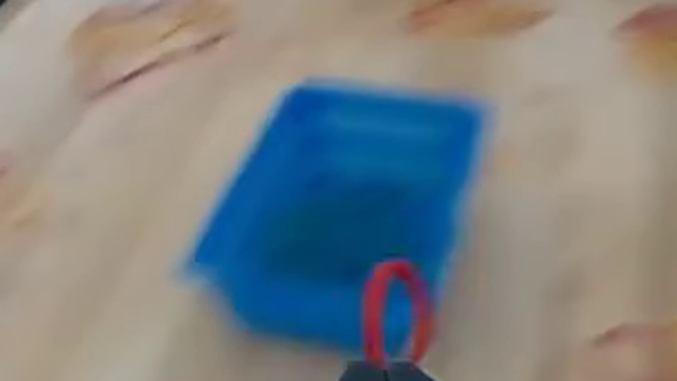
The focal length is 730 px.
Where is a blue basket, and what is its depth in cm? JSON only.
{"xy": [350, 184], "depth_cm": 44.0}
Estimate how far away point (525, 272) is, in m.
0.394
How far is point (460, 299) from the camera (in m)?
0.386
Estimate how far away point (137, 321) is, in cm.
39.3
